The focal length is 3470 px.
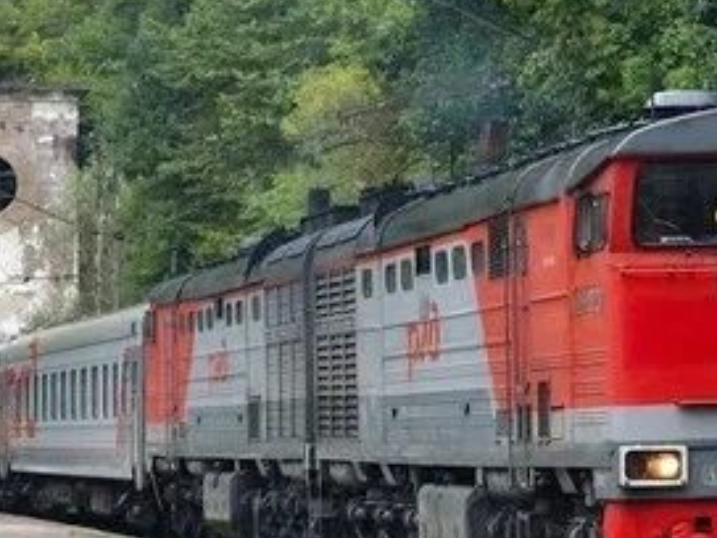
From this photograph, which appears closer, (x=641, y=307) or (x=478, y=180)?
(x=641, y=307)

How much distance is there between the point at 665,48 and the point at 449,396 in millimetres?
8236

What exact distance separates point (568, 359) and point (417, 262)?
4.52 meters

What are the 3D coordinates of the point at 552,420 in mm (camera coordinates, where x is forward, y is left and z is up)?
(23308, -1304, -1021)

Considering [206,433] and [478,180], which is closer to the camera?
[478,180]

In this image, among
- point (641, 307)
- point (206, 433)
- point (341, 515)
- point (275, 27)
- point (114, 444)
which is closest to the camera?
point (641, 307)

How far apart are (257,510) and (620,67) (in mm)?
5987

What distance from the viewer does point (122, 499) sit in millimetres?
45627

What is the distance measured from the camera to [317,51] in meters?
72.8

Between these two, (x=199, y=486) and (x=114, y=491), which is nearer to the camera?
(x=199, y=486)

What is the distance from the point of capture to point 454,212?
25.9m

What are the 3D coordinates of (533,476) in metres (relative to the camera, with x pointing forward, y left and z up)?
(23.97, -1.21, -1.43)

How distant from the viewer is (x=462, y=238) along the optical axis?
2574 cm

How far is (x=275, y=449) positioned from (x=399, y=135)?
18147 mm

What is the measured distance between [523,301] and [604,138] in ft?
5.92

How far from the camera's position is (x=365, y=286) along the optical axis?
29201 mm

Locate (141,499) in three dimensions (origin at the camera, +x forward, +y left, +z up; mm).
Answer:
(44487, 2776, -2949)

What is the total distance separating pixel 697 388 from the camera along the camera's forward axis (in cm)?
2194

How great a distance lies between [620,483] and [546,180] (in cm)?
252

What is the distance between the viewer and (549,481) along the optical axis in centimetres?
2393

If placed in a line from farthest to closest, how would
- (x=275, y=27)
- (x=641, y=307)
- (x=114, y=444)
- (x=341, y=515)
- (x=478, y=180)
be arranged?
1. (x=275, y=27)
2. (x=114, y=444)
3. (x=341, y=515)
4. (x=478, y=180)
5. (x=641, y=307)

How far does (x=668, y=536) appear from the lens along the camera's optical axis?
72.1ft

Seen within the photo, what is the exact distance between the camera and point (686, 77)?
3208cm
